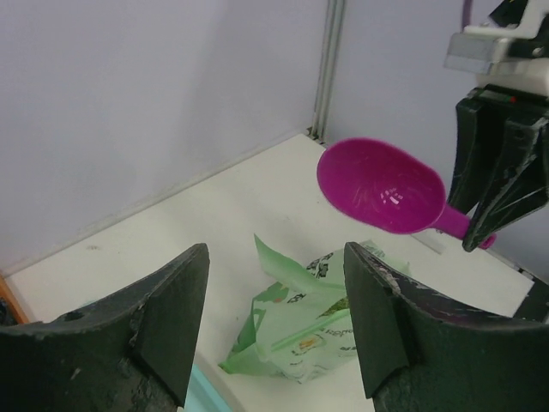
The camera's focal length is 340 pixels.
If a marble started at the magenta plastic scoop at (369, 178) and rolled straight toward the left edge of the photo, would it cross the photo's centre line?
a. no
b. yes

b

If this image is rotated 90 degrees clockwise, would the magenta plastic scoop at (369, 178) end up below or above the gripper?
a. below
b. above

a

